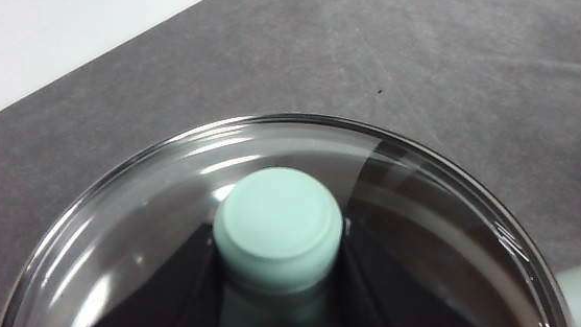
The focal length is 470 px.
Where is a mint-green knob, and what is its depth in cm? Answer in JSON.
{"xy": [276, 224], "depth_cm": 10.4}
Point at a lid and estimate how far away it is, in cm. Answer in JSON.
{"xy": [439, 223], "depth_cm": 17.0}
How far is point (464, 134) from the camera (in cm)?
40.0
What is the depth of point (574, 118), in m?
0.407
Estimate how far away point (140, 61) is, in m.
0.515
